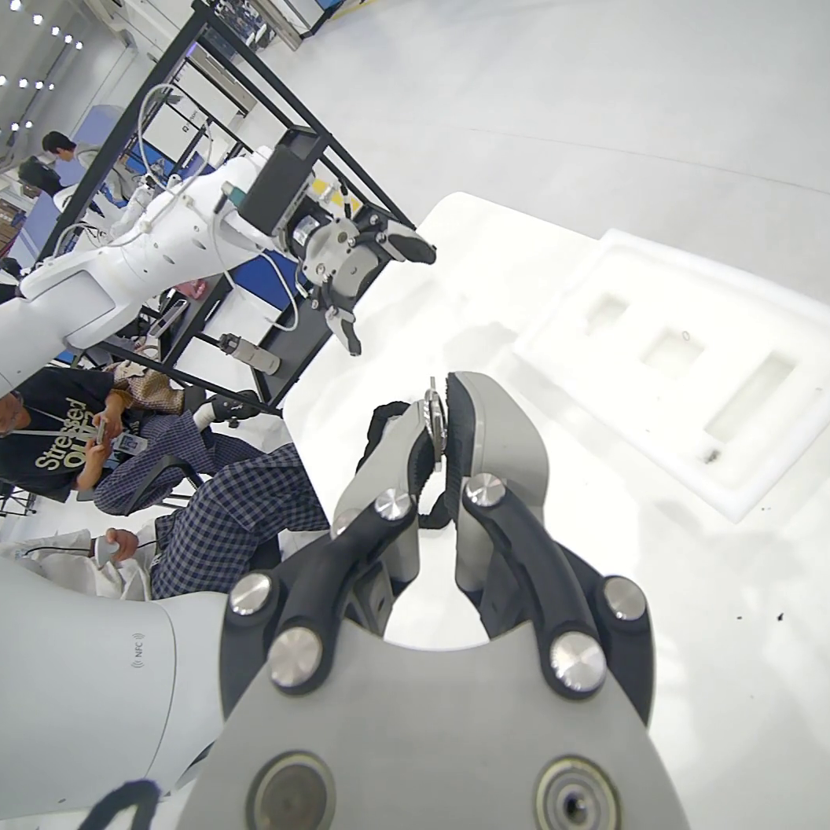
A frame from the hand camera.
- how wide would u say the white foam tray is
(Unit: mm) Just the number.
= 206
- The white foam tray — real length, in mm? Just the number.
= 305
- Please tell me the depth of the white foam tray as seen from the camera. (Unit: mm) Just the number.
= 356
